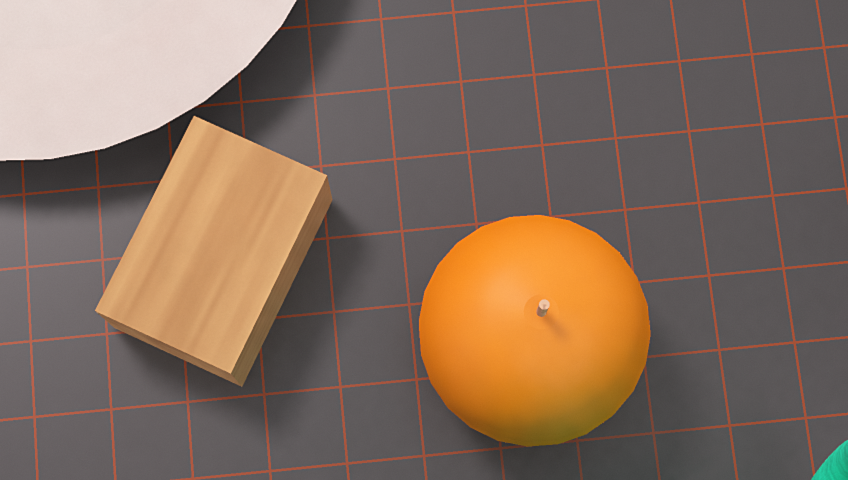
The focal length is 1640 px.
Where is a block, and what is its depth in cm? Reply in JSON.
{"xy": [216, 251], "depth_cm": 43.2}
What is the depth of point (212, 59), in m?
0.453
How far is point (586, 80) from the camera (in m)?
0.471
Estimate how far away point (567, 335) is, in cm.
40.0
